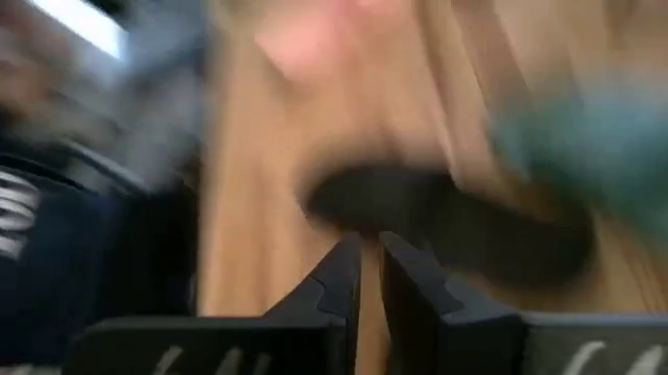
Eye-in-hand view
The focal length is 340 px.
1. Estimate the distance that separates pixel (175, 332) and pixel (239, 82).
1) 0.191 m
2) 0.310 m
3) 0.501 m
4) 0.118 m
3
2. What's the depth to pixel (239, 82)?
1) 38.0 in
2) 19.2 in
2
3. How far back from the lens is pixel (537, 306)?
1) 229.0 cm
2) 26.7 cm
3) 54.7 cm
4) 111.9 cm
2
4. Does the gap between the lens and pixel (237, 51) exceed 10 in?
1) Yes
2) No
1
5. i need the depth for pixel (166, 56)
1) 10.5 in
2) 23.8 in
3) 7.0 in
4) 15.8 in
2
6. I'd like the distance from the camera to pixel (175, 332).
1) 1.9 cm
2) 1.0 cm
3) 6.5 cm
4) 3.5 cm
4
